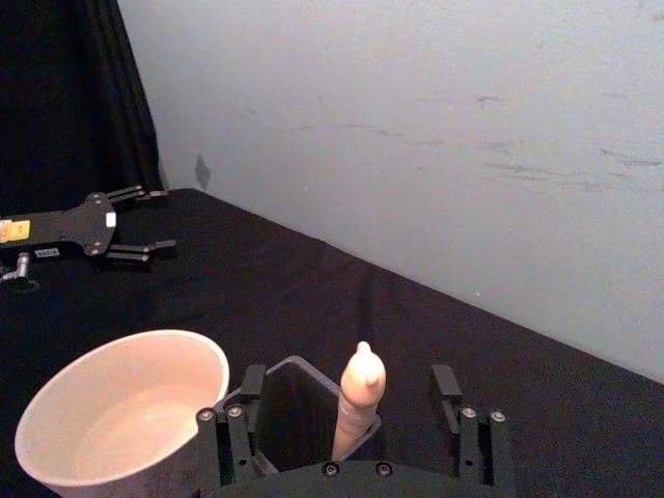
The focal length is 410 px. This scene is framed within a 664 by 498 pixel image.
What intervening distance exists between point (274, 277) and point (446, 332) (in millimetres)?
232

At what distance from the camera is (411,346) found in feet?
1.320

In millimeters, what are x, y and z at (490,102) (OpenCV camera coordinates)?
(146, -134, 369)

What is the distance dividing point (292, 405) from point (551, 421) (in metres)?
0.219

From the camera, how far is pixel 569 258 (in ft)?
1.207

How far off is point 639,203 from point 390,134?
0.248 meters

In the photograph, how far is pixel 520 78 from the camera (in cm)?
34.3

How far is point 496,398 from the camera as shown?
33.9cm

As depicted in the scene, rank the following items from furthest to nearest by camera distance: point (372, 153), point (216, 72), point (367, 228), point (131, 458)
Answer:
point (216, 72)
point (367, 228)
point (372, 153)
point (131, 458)

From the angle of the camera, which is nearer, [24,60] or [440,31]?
[440,31]

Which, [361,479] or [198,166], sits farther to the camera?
[198,166]

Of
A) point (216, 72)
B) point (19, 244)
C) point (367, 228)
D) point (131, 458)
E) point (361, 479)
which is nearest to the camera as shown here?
point (361, 479)

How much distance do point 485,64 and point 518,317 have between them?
9.99 inches

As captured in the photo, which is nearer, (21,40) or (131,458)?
(131,458)

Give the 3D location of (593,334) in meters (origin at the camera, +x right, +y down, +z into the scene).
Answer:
(0.246, 0.079, 0.376)

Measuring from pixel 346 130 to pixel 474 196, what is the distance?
0.187m

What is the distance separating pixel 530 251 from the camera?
0.393 metres

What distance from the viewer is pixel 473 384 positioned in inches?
13.97

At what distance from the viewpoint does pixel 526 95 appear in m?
0.345

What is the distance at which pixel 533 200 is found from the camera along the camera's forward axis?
37.3 cm

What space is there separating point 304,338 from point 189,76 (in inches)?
22.62

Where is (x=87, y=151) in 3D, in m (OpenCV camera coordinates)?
(-0.557, -0.224, 0.932)

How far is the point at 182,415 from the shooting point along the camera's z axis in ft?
1.046
